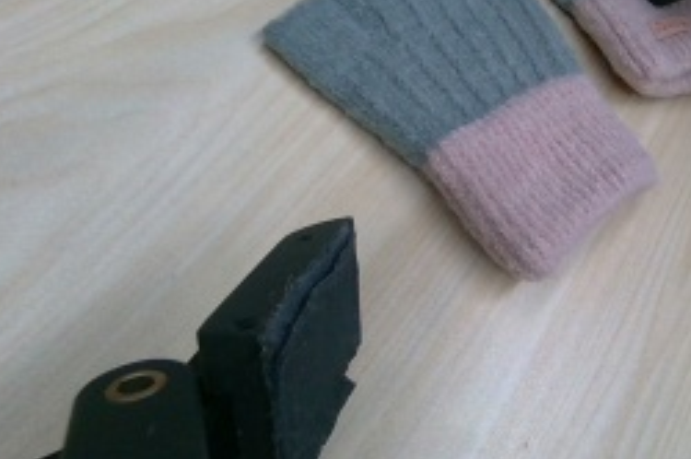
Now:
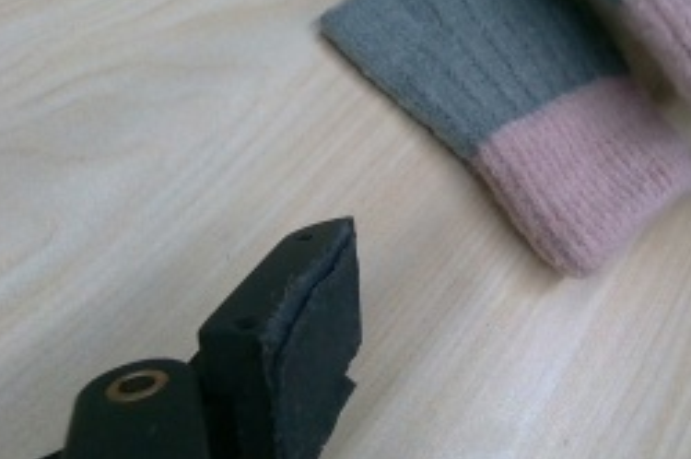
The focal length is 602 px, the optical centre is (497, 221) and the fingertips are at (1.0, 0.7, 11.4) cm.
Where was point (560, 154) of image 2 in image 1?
[510, 158]
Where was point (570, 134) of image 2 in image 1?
[521, 137]
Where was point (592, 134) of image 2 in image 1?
[543, 136]
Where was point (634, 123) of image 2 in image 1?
[585, 122]
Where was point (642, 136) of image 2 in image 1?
[594, 136]
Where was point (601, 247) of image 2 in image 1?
[554, 249]
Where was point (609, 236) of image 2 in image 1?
[562, 238]
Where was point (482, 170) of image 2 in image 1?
[432, 177]
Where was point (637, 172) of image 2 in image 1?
[589, 173]
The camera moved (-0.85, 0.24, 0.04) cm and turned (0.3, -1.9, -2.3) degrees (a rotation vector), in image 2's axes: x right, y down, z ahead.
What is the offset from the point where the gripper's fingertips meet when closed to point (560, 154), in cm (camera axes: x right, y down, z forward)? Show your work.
In image 1: (510, 158)
Lens distortion: small
With the camera's turn undone = (510, 158) rotated by (-0.3, 1.9, 2.3) degrees = (532, 162)
Parallax in x = 532 - 560 = -28 px
Pixels from centre = 532 - 497 = 35 px
Depth = (focal length × move right - pixels from centre × move ahead) / parallax = (602 × (-0.85) - 35 × 0.04) / (-28) = (-511.7 - 1.4) / (-28) = -513.1 / (-28) = 18.3 cm
Right of the camera = (x - centre x) × depth / focal length = (560 - 497) × 18.3 / 602 = 1.9 cm
Down from the camera = (y - centre y) × depth / focal length = (154 - 221) × 18.3 / 602 = -2.0 cm
Offset = (right, down, depth) - fingertips = (1.9, -2.0, 18.3) - (1.0, 0.7, 11.4) = (0.9, -2.7, 6.9) cm
Between the fingers? no
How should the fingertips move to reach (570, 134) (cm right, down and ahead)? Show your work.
In image 1: (521, 137)
Lens distortion: small
With the camera's turn undone = (521, 137) rotated by (-0.3, 1.9, 2.3) degrees = (544, 141)
Parallax in x = 544 - 570 = -26 px
Pixels from centre = 544 - 497 = 47 px
Depth = (focal length × move right - pixels from centre × move ahead) / parallax = (602 × (-0.85) - 47 × 0.04) / (-26) = (-511.7 - 1.88) / (-26) = -513.58 / (-26) = 19.8 cm
Right of the camera = (x - centre x) × depth / focal length = (570 - 497) × 19.8 / 602 = 2.4 cm
Down from the camera = (y - centre y) × depth / focal length = (134 - 221) × 19.8 / 602 = -2.9 cm
Offset = (right, down, depth) - fingertips = (2.4, -2.9, 19.8) - (1.0, 0.7, 11.4) = (1.4, -3.6, 8.4) cm
Between the fingers? no
